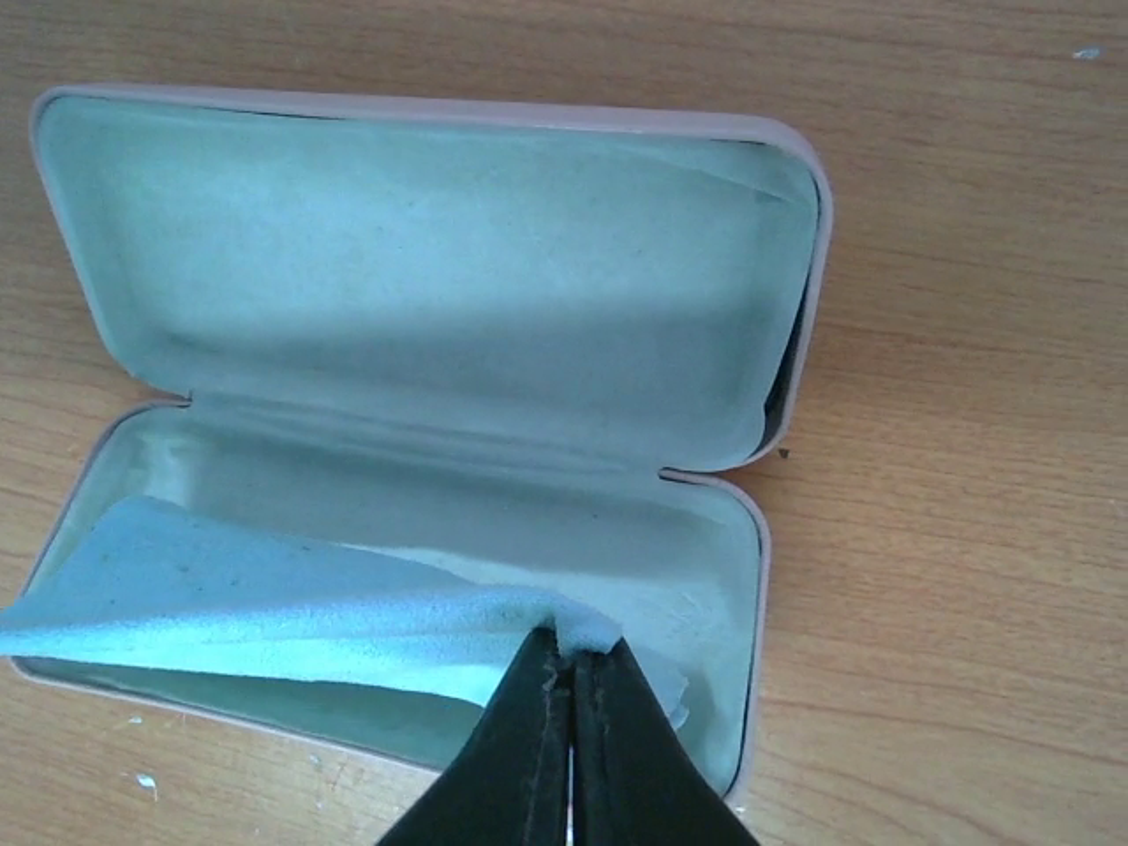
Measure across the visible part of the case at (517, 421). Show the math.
Real size ≈ 15.4 cm
Edge pixels: (117, 360), (755, 458)
Apparent size = √((755 - 117)² + (458 - 360)²) = 645 px
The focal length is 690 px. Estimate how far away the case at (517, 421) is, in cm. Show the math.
Depth = focal length · real size / apparent size = 690 · 15.4 / 645 = 16.5 cm
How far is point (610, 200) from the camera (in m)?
0.132
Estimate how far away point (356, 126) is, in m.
0.132
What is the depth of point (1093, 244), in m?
0.140
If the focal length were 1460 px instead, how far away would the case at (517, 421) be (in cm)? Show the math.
Depth = focal length · real size / apparent size = 1460 · 15.4 / 645 = 34.9 cm
